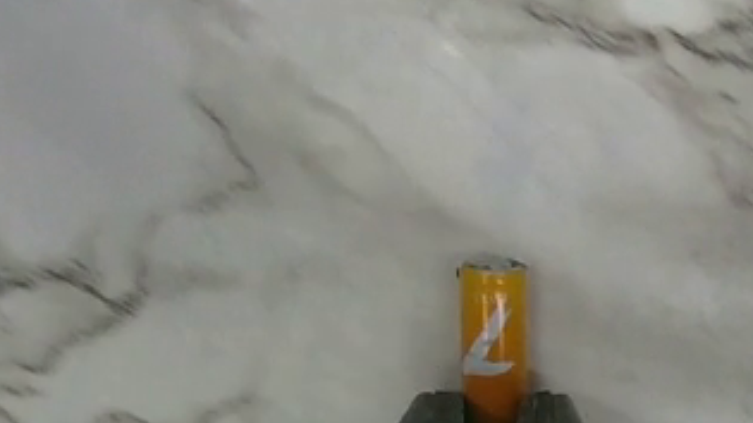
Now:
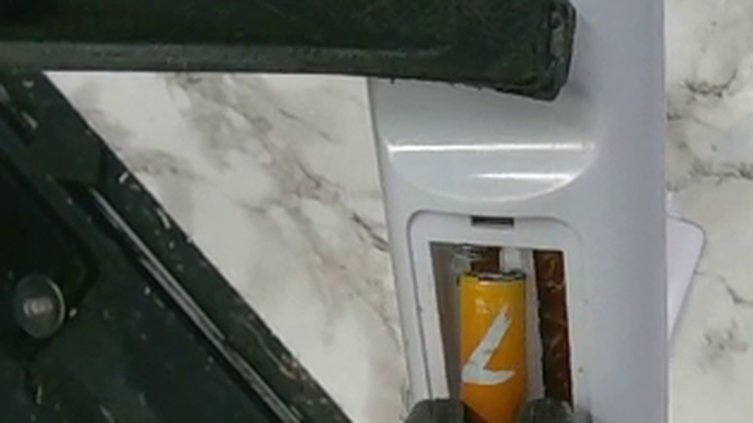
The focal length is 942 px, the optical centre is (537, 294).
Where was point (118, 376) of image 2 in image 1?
out of view
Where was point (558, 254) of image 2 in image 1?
moved
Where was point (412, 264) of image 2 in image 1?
moved
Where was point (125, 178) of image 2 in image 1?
out of view
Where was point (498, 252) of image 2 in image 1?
moved
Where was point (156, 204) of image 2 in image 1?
out of view
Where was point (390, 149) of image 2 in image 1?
moved
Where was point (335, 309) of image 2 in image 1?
out of view
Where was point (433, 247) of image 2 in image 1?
moved
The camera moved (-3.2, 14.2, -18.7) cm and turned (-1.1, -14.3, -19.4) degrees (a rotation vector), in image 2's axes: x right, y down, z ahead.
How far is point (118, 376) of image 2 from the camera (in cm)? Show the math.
In image 1: out of view, so can't triangulate
Depth by eye: about 44.3 cm
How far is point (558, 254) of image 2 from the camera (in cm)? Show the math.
In image 1: it moved, so can't triangulate
Depth by eye: about 13.8 cm
